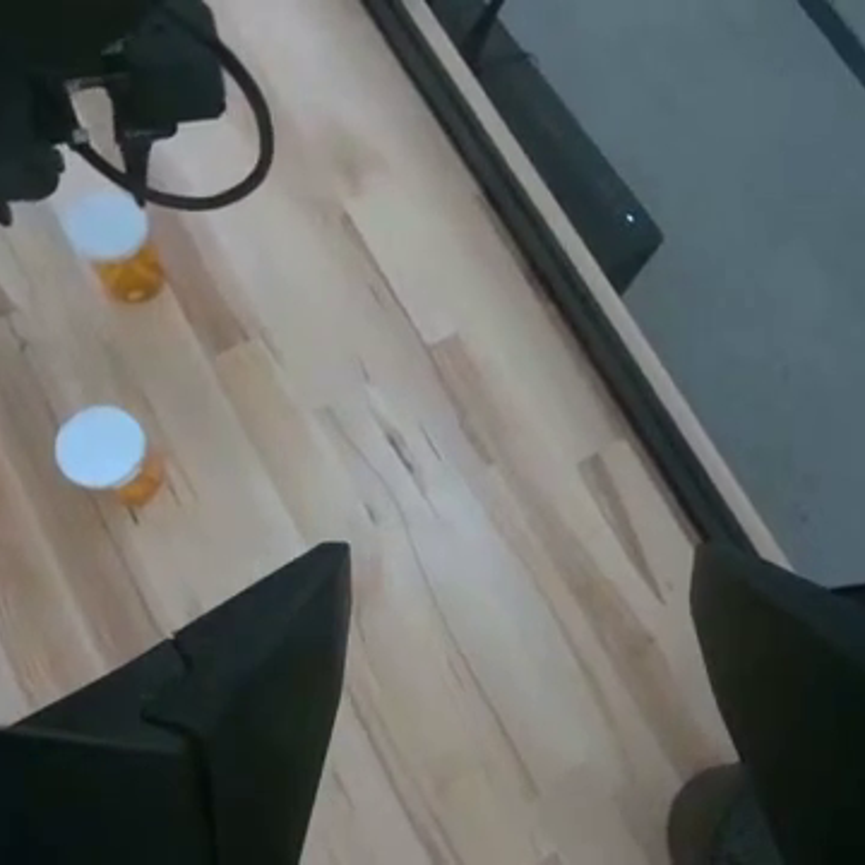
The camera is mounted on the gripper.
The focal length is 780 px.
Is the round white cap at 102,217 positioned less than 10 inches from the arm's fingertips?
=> no
